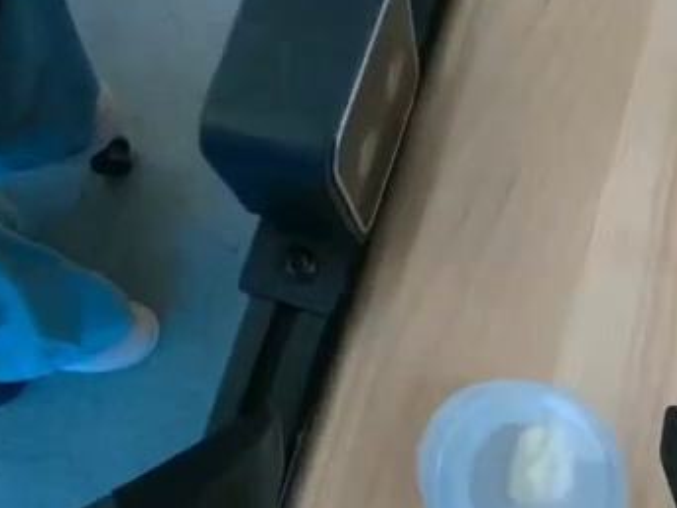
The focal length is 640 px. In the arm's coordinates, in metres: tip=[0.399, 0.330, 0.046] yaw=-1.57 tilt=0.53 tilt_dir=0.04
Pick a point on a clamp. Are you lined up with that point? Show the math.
Clamp: pixel (329, 97)
Spot straight below the gripper: (486, 440)
Gap right in the picture ≈ -0.027 m
Gap up in the picture ≈ 0.058 m
Picture right, in the arm's axes = (cos(yaw), sin(yaw)) = (cos(-1.57), sin(-1.57)) = (0.001, -1.000)
Picture up, in the arm's axes = (-sin(yaw), cos(yaw)) = (1.000, 0.001)
Move = gap right * picture right + gap up * picture up = -0.027 * (0.001, -1.000) + 0.058 * (1.000, 0.001) = (0.058, 0.027) m
Goal = tip + move = (0.399, 0.330) + (0.058, 0.027) = (0.457, 0.357) m
Distance to move = sqrt(0.058^2 + 0.027^2) = 0.064 m
Lined up (within 0.02 m)? 0.064 >= 0.02, so no
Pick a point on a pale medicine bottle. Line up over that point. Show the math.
Pale medicine bottle: pixel (524, 479)
Spot straight below the gripper: (486, 440)
Gap right in the picture ≈ 0.005 m
Gap up in the picture ≈ -0.005 m
Picture right, in the arm's axes = (cos(yaw), sin(yaw)) = (cos(-1.57), sin(-1.57)) = (0.001, -1.000)
Picture up, in the arm's axes = (-sin(yaw), cos(yaw)) = (1.000, 0.001)
Move = gap right * picture right + gap up * picture up = 0.005 * (0.001, -1.000) + (-0.005) * (1.000, 0.001) = (-0.005, -0.005) m
Goal = tip + move = (0.399, 0.330) + (-0.005, -0.005) = (0.394, 0.325) m
Distance to move = sqrt((-0.005)^2 + (-0.005)^2) = 0.007 m
Lined up to begin with (within 0.02 m)? 0.007 < 0.02, so yes
